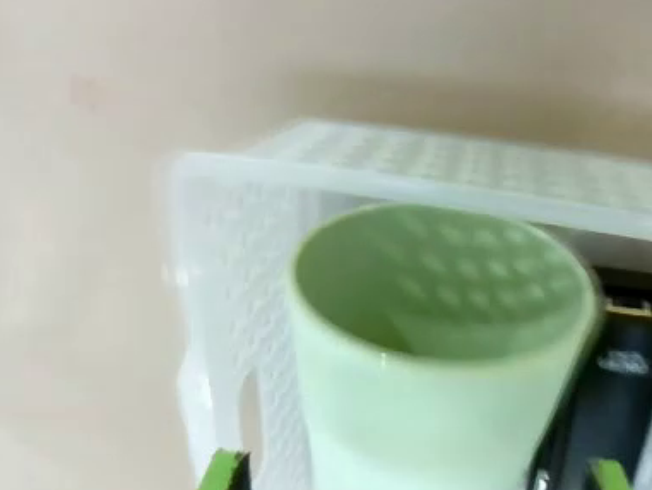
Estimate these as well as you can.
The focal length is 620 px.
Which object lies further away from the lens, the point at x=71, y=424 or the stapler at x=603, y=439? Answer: The point at x=71, y=424.
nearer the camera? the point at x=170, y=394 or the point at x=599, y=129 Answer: The point at x=599, y=129.
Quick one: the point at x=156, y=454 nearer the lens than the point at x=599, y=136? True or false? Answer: False.
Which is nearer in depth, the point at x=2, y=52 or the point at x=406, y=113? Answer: The point at x=406, y=113.
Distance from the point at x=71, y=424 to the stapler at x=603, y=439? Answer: 292 mm.
